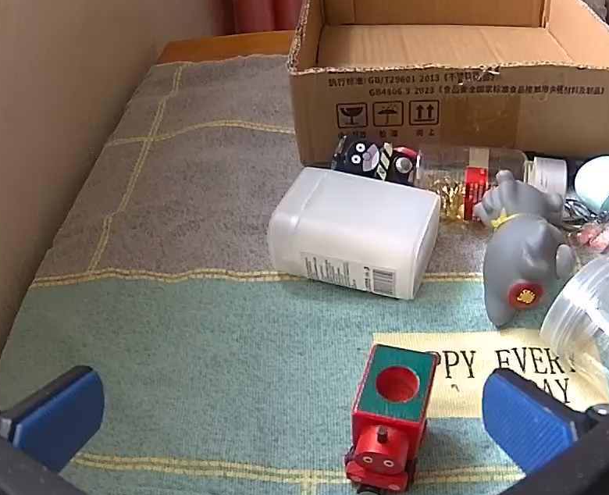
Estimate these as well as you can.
### Find the distance between the blanket seen at <222, 358> and the camera. [metres] Number only.
0.297

### Would you say pixel <494, 184> lies more than 0.25 m from where the camera is? (Y/N)
Y

### depth from camera for pixel <340, 409>
[metres] Number only.
0.271

### What's the camera depth reading for pixel <131, 312>? [metres] Number only.
0.326

### how far away is the red toy train seen at <388, 436> from the camera in this shot
[metres] Number only.
0.209

### How far would I have to move to get from the red toy train seen at <388, 436> to pixel <282, 304> in a straight line? [metres] Number only.
0.127

